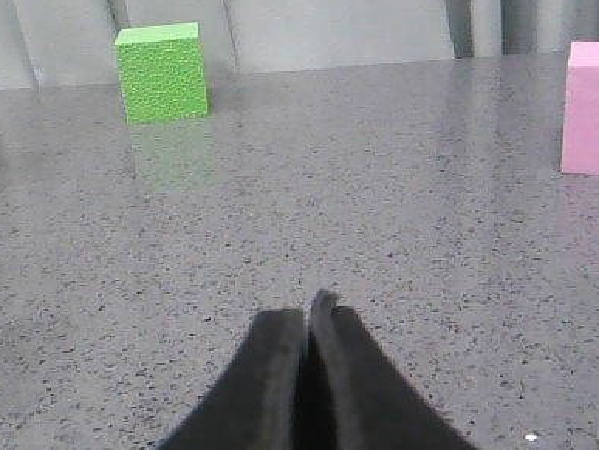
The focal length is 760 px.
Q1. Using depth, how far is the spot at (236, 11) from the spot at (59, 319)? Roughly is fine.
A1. ~42 cm

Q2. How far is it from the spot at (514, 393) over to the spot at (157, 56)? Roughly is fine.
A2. ~38 cm

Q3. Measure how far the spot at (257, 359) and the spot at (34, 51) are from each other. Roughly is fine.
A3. ~65 cm

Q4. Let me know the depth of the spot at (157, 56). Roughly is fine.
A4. ~54 cm

